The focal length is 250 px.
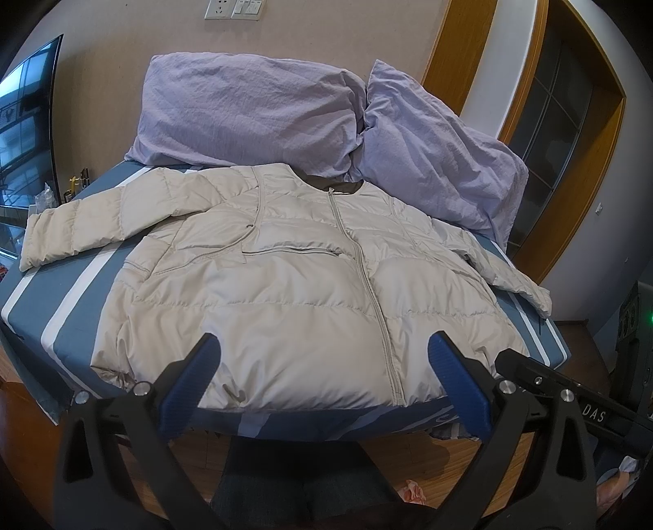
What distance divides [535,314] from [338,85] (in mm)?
760

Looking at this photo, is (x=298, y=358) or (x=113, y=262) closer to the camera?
(x=298, y=358)

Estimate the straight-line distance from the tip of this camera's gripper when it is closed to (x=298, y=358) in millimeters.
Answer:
75

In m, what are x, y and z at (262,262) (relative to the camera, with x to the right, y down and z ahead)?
(-0.070, -0.004, 0.272)

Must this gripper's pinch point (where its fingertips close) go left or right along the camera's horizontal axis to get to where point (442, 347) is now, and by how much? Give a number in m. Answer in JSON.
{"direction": "right", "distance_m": 0.050}

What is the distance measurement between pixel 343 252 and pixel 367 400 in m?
0.200

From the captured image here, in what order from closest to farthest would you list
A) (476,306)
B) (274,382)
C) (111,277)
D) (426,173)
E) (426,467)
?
(274,382), (111,277), (476,306), (426,173), (426,467)

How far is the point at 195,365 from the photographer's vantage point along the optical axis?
0.262ft

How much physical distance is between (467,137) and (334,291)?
65.6 centimetres

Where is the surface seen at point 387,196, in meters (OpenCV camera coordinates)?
(0.155, -0.176, 0.602)

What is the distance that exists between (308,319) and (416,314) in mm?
129

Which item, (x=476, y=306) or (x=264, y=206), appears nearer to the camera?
(x=476, y=306)

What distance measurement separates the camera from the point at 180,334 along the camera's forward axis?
188mm

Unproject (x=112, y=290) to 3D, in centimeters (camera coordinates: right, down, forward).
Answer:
(-22.3, 2.6, 19.2)

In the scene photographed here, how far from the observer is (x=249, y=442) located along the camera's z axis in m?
0.363

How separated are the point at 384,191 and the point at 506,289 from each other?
0.399 metres

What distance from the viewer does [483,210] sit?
0.672 metres

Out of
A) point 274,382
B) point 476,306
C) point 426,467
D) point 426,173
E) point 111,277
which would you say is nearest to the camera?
point 274,382

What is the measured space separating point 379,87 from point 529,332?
704 millimetres

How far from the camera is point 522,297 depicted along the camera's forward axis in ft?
1.593

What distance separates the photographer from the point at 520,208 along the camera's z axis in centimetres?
122.8

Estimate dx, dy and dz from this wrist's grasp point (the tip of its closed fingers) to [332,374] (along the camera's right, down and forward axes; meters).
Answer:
(0.006, 0.052, 0.058)

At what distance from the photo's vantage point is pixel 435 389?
21.2 centimetres

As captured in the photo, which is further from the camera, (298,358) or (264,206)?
(264,206)

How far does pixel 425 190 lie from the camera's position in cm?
61.8

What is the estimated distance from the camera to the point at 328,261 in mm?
296

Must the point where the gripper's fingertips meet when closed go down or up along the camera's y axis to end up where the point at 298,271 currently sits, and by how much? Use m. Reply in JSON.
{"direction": "up", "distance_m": 0.029}
